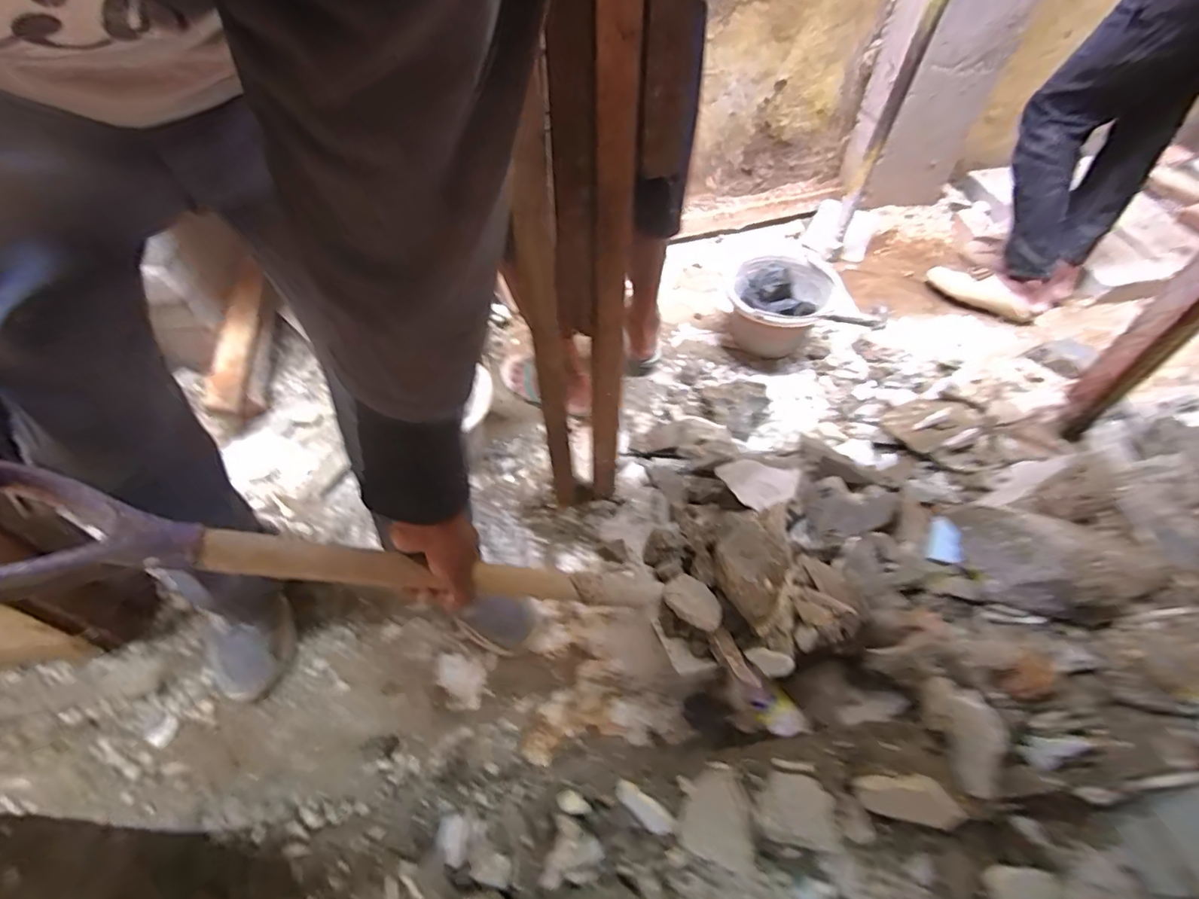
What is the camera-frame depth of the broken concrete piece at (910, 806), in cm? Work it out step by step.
Edge pixels: (852, 787), (967, 814)
Real size parallel to the image plane ≈ 13.6 cm
Size in the image = √((967 − 852)² + (814 − 787)²) = 118 px
Focal length ≈ 550 px
Distance = focal length × real size ÷ size in the image = 550 × 13.6 ÷ 118 = 63.4 cm
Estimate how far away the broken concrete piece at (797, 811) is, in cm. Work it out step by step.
Edge pixels: (754, 811), (835, 811)
Real size parallel to the image plane ≈ 9.1 cm
Size in the image = 835 − 754 = 81 px
Distance = focal length × real size ÷ size in the image = 550 × 9.1 ÷ 81 = 61.8 cm
